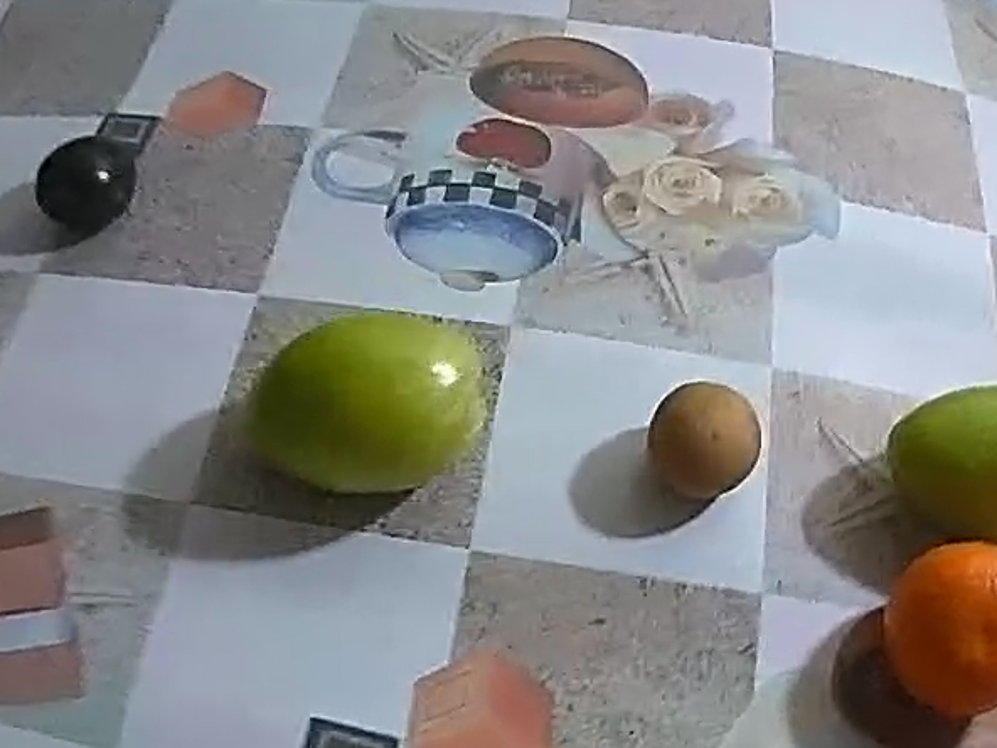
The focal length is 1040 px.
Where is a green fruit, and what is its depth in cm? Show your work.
Position in the image: (364, 403)
Opposite edges: (250, 402), (487, 402)
Span in pixels = 487 - 250 = 237 px
Real span ≈ 5.1 cm
Depth = focal length × real span / span in pixels = 1040 × 5.1 / 237 = 22.4 cm
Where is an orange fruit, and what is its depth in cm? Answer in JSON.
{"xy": [964, 617], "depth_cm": 19.1}
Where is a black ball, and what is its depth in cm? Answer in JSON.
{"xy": [85, 182], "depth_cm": 25.6}
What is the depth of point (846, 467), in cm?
23.8
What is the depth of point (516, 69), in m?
0.293
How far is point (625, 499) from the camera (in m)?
0.235
